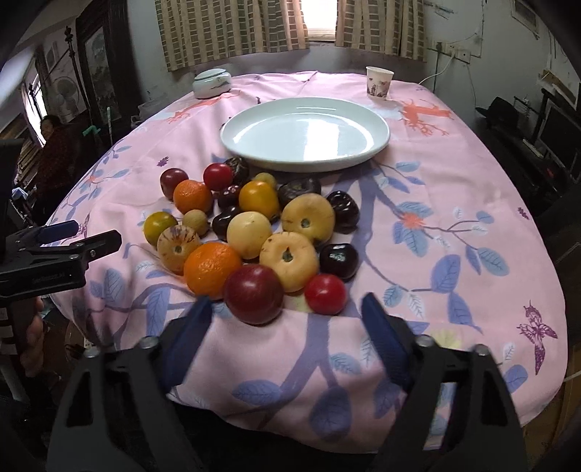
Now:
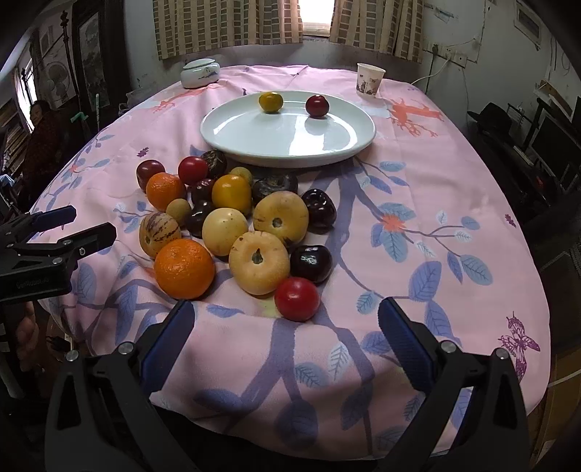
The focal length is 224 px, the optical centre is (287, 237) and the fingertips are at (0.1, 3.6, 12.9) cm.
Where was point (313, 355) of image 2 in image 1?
[346, 345]
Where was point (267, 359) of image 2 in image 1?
[303, 350]
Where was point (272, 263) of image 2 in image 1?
[302, 260]
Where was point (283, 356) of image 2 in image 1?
[318, 347]
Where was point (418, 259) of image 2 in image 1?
[438, 253]
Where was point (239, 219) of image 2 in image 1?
[262, 221]
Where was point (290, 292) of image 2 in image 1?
[319, 288]
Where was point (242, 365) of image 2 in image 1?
[280, 357]
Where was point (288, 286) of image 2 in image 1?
[317, 282]
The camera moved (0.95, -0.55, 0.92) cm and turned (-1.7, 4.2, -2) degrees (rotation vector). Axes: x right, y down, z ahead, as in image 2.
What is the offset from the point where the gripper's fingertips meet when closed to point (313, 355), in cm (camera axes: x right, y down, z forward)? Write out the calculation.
Same point in image 1: (346, 345)
Lens distortion: large, but it mostly cancels out here
Without the rotation = (346, 345) rotated by (1.7, -4.2, 2) degrees = (325, 337)
Parallax in y = 337 - 355 = -18 px
Pixels from centre = 337 - 237 = 100 px
Depth = (focal length · move down - pixels from centre · move ahead) / parallax = (224 · (-0.55) - 100 · 0.92) / (-18) = (-123.2 - 92) / (-18) = -215.2 / (-18) = 12.0 cm
Right of the camera ≈ 1.6 cm
Down from the camera ≈ 7.1 cm
Offset = (right, down, depth) - fingertips = (1.6, 7.1, 12.0) - (0.1, 3.6, 12.9) = (1.5, 3.5, -0.9) cm
Between the fingers? no
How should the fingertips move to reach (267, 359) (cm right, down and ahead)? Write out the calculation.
Same point in image 1: (303, 350)
Lens distortion: too large to triangulate
Estimated depth ≈ 11.5 cm
Right of the camera ≈ -1.2 cm
Down from the camera ≈ 7.0 cm
Offset = (right, down, depth) - fingertips = (-1.2, 7.0, 11.5) - (0.1, 3.6, 12.9) = (-1.3, 3.4, -1.4) cm
Between the fingers? no
